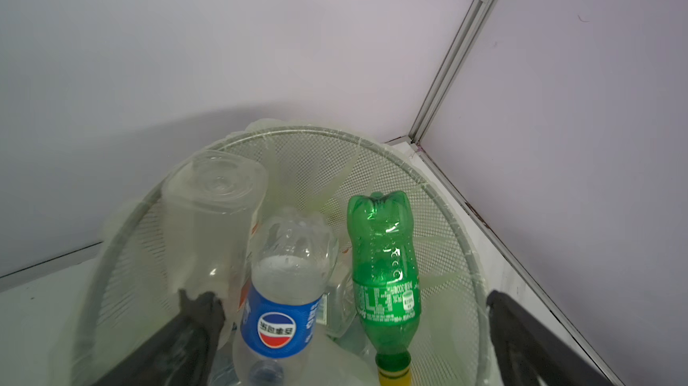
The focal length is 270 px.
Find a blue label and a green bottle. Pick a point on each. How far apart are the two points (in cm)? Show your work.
Blue label: pixel (278, 318), depth: about 17.1 cm
Green bottle: pixel (386, 286), depth: about 22.2 cm
Offset across the image: about 7.4 cm
Depth offset = 22.2 - 17.1 = 5.1 cm
Straight-line distance = sqrt(offset across the image^2 + depth offset^2) = sqrt(7.4^2 + 5.1^2) = 9.0 cm
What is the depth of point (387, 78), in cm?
55.4
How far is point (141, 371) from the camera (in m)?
0.062
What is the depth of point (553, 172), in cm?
51.8
